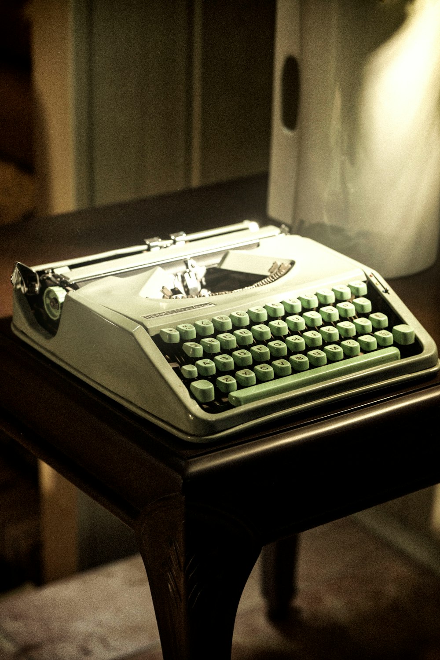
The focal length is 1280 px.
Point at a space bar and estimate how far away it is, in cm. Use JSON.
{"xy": [313, 376], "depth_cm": 111.2}
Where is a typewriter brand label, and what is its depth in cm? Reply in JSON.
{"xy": [178, 310], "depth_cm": 115.3}
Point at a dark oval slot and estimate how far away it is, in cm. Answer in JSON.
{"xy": [290, 93], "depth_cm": 149.9}
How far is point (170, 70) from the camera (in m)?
1.703
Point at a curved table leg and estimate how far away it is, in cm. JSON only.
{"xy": [279, 575], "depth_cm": 185.0}
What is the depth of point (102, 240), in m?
1.514
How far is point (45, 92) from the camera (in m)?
1.592
